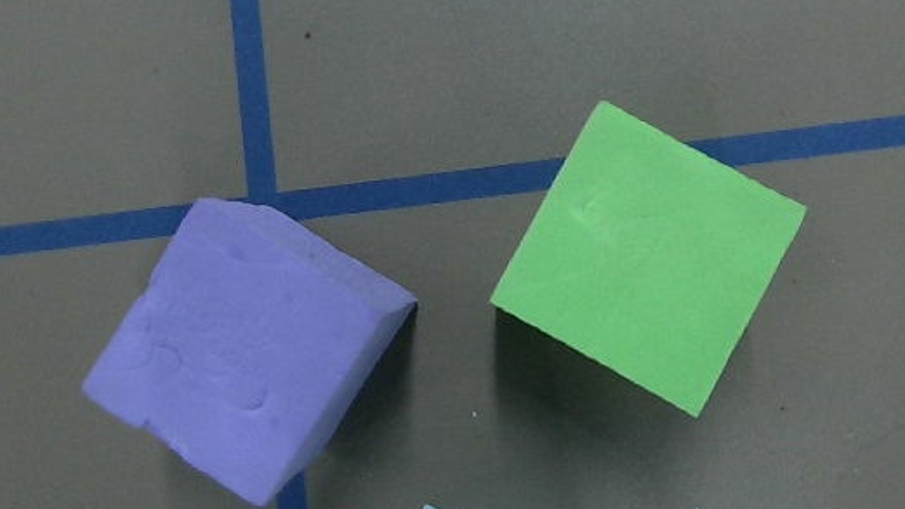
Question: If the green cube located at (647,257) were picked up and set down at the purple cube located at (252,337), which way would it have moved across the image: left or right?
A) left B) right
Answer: A

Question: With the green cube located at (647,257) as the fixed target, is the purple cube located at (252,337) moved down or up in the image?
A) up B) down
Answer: A

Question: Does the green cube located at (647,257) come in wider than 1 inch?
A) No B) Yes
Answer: B

